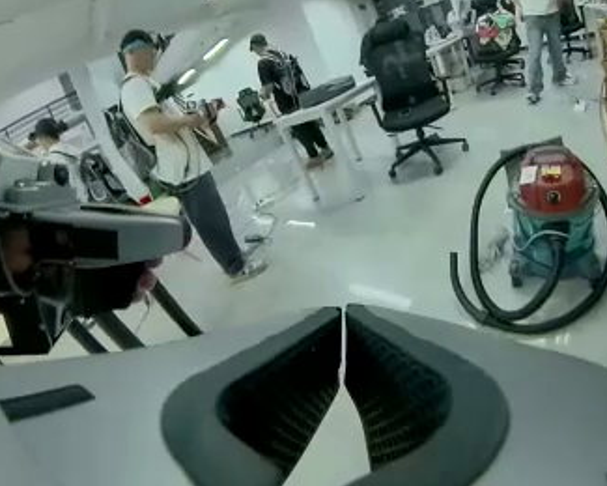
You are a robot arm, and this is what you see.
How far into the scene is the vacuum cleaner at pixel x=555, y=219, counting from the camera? 27.9 inches
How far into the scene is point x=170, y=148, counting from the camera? 56.7 inches
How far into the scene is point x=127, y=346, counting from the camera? 39.6 inches
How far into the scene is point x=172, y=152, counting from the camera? 57.1 inches
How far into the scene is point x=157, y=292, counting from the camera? 55.2 inches
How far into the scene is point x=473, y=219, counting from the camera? 44.8 inches
